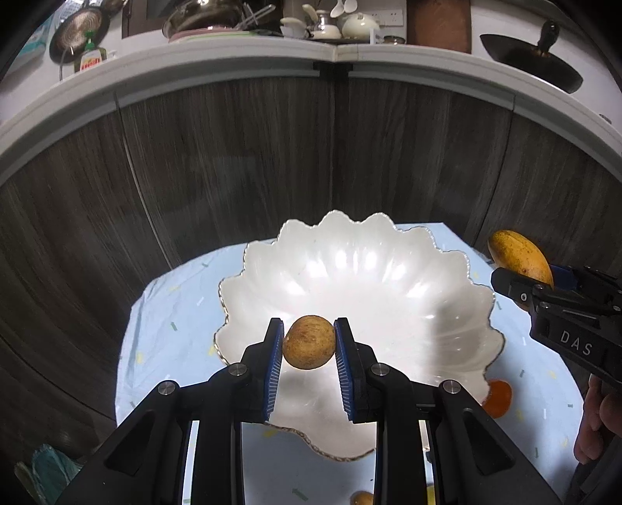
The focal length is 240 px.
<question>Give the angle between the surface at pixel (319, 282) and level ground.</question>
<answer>26 deg.</answer>
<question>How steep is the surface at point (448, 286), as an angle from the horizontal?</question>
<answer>58 deg.</answer>
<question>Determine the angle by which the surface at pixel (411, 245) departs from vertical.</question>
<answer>31 deg.</answer>
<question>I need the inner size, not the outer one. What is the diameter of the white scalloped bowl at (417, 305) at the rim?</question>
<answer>26.1cm.</answer>
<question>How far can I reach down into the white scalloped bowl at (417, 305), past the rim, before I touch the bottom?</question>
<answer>6.1cm.</answer>
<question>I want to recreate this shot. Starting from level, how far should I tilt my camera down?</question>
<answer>39 deg.</answer>
